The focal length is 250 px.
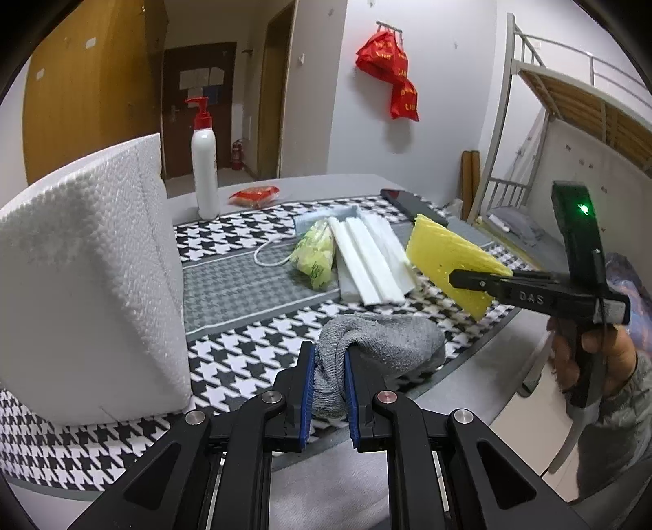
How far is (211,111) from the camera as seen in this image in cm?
268.4

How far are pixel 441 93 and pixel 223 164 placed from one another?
3.17m

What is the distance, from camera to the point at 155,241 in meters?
0.14

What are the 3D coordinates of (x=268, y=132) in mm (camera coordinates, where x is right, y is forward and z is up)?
(-652, 2337, 1659)

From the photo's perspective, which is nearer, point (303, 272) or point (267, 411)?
point (267, 411)

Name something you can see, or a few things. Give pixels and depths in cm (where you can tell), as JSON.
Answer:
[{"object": "yellow foam net", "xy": [444, 261]}, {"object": "grey sock", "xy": [383, 343], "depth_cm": 12.6}, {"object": "greenish bag", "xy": [314, 253], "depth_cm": 25.5}]

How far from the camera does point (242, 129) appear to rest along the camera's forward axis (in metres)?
3.03

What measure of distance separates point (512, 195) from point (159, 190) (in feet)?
6.88

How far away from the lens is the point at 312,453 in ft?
0.45

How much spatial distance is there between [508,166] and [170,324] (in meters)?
2.55

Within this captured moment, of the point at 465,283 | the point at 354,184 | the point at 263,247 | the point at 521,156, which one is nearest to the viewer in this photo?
the point at 465,283

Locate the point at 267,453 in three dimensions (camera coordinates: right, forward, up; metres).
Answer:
(-0.018, 0.062, -0.051)

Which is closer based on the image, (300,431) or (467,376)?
(300,431)

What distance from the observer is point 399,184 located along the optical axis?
66.93 inches

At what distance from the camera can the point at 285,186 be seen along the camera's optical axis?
0.51m

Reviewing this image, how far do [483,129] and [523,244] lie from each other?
4.663 feet

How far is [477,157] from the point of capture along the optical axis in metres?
1.84

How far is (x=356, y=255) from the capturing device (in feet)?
0.89
